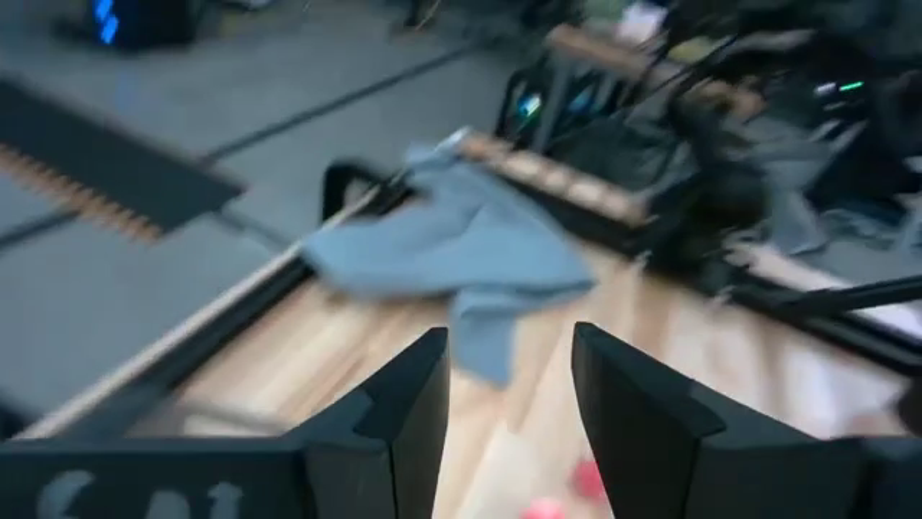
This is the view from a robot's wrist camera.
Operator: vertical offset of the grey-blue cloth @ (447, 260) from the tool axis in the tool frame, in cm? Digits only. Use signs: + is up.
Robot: -10.3
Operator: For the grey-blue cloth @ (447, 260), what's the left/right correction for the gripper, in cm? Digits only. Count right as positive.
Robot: -3.0
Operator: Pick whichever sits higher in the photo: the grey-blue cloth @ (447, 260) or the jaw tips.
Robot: the grey-blue cloth @ (447, 260)
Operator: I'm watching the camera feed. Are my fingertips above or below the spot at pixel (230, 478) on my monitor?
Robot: above
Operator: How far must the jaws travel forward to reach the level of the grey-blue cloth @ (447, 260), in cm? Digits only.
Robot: 35.2
